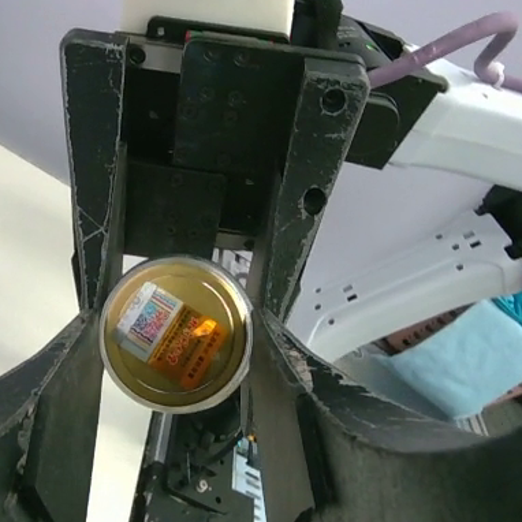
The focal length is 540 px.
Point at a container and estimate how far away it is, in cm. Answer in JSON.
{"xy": [176, 339], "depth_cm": 13.5}
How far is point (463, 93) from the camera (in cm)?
28.5
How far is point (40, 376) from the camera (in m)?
0.095
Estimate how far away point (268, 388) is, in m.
0.112
